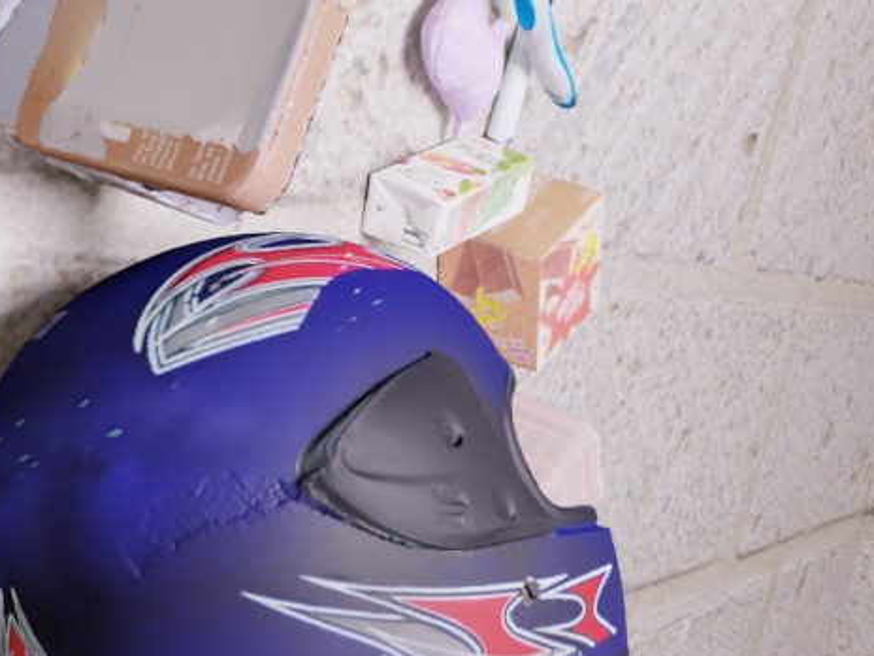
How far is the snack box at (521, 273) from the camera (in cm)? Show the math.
Edge pixels: (470, 310), (603, 196)
Physical size ≈ 11.8 cm
Size in the image = √((603 - 470)² + (310 - 196)²) = 175 px
Focal length ≈ 1730 px
Distance from the camera = focal length · physical size / size in the image = 1730 · 11.8 / 175 = 116.7 cm
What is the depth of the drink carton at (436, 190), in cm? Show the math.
Edge pixels: (364, 236), (526, 155)
Physical size ≈ 11.2 cm
Size in the image = √((526 - 364)² + (236 - 155)²) = 181 px
Distance from the camera = focal length · physical size / size in the image = 1730 · 11.2 / 181 = 107.0 cm
